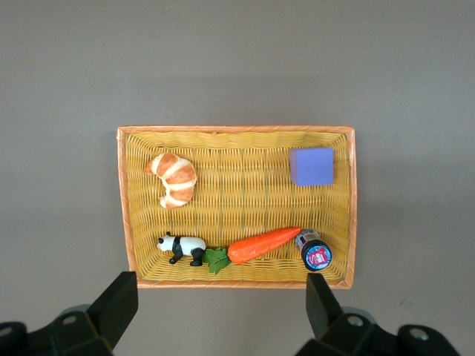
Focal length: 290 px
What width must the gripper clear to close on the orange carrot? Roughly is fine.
3 centimetres
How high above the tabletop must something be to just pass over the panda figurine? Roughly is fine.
4 centimetres
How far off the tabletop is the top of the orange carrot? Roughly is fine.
4 centimetres
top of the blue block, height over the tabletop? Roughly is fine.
7 centimetres
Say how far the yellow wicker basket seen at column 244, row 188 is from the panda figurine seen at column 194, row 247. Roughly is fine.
14 centimetres
